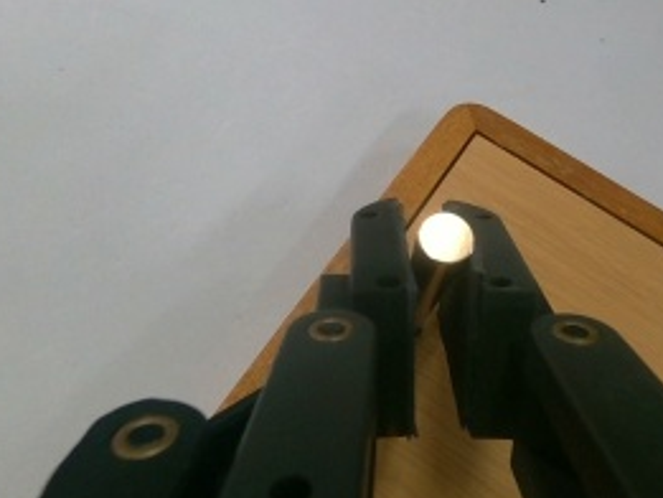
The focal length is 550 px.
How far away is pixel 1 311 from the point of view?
12.3 cm

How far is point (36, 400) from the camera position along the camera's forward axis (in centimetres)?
11.7

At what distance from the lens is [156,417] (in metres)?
0.06

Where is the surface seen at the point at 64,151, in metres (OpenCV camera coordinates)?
(-0.064, -0.024, 0.140)

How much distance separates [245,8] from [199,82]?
0.101 ft

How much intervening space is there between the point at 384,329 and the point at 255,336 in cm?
5.5

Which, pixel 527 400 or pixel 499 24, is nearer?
pixel 527 400

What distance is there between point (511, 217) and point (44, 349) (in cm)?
10.7

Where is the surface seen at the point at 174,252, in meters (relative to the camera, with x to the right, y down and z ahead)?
(-0.036, 0.001, 0.133)

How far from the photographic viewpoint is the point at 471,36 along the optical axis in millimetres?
176

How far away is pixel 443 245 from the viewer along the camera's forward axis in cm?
9.3

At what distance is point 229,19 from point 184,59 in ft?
0.07

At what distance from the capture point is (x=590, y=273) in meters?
0.12

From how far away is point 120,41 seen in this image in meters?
0.16

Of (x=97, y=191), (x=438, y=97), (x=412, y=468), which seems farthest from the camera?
(x=438, y=97)

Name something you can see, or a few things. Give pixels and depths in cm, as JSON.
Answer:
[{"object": "slim brass pin", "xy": [445, 237], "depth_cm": 9.4}]

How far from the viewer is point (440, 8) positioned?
17.9 cm
